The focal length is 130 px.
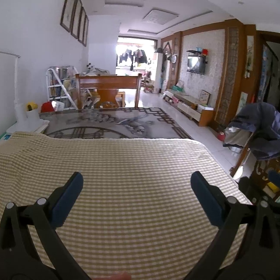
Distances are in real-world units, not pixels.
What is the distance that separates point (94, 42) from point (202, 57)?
2780 millimetres

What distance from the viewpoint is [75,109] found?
706 mm

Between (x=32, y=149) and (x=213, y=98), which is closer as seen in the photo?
(x=32, y=149)

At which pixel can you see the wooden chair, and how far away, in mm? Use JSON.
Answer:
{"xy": [108, 86], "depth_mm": 751}

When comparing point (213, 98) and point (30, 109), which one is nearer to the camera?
point (30, 109)

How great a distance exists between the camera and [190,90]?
10.684 ft

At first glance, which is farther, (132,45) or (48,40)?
(132,45)

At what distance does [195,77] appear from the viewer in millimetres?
2962

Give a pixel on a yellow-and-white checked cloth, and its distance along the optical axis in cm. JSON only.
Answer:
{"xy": [117, 183], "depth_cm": 30.1}

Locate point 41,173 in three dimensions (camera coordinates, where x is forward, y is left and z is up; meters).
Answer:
(0.282, 0.270, -0.094)

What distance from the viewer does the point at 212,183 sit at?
1.022 ft

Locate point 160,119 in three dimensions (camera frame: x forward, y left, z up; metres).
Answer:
(0.665, -0.104, 0.103)

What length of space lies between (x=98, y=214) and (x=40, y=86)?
107.9 centimetres

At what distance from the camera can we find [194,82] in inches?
120.17

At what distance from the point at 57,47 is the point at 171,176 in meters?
1.57

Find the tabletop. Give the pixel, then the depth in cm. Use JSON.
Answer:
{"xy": [117, 127], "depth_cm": 55.3}

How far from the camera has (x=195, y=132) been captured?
2.31m

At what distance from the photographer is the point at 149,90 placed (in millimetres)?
4930

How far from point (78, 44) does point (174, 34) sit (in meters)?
3.34

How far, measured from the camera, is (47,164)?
312 mm
